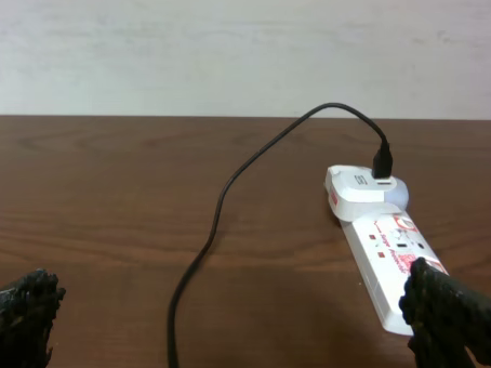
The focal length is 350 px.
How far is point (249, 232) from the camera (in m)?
0.358
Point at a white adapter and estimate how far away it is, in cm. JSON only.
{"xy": [368, 200], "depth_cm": 31.2}
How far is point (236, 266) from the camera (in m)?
0.320
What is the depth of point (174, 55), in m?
0.572
